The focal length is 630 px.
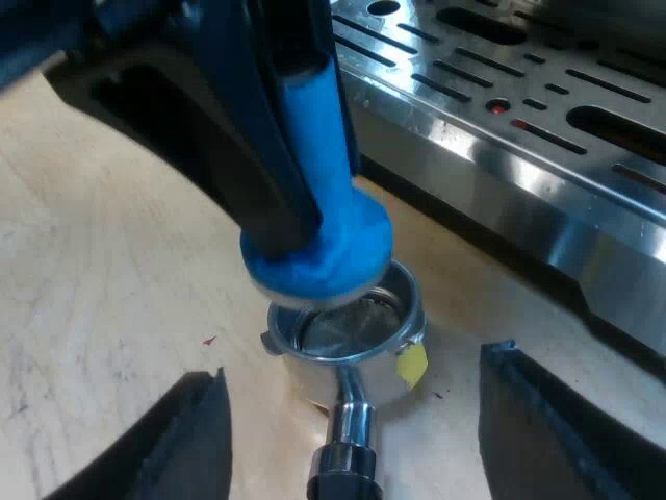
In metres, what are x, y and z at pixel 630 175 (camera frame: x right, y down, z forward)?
(0.112, -0.033, 0.251)

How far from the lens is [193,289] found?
1.019 ft

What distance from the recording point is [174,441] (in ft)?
0.299

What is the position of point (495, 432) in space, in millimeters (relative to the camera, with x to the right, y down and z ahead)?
(28, 32, 118)

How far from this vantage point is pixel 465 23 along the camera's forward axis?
13.79 inches

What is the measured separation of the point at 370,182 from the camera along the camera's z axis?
350 mm

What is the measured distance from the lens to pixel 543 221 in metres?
0.255

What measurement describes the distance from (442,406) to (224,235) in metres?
0.149

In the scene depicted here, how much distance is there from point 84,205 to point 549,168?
0.834 ft

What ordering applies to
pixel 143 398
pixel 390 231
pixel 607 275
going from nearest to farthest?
pixel 390 231, pixel 607 275, pixel 143 398

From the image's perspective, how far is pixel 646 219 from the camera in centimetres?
23.1

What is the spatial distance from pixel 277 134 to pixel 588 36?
0.725 feet

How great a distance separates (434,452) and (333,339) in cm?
5.8

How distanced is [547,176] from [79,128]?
308 mm

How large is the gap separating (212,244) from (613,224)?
0.192m

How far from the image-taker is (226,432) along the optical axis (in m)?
0.122

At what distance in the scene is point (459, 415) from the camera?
9.78 inches

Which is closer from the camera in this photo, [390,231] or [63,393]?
[390,231]

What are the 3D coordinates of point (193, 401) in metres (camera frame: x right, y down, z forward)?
(-0.024, 0.022, 0.102)

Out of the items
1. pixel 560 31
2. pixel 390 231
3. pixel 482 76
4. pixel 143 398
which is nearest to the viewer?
pixel 390 231

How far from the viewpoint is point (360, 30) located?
352 mm

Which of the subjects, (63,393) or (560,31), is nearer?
(63,393)

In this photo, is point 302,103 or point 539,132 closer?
point 302,103
